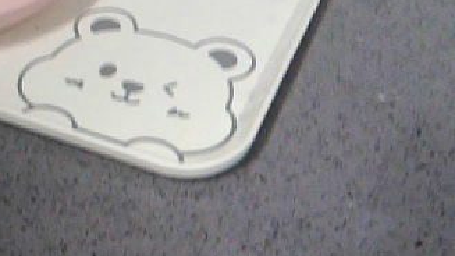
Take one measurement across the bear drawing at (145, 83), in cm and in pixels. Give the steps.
Physical size ≈ 10.5 cm
Edges: (42, 55), (230, 106)
Size in pixels = √((230 − 42)² + (106 − 55)²) = 195 px
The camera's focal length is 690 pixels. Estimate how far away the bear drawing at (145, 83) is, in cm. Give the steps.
Distance from the camera = focal length × physical size ÷ size in pixels = 690 × 10.5 ÷ 195 = 37.2 cm
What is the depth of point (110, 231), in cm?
29.1
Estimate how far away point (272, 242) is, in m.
0.287
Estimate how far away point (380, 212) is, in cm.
29.8
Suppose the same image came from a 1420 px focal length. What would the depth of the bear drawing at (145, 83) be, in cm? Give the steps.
Distance from the camera = focal length × physical size ÷ size in pixels = 1420 × 10.5 ÷ 195 = 76.5 cm
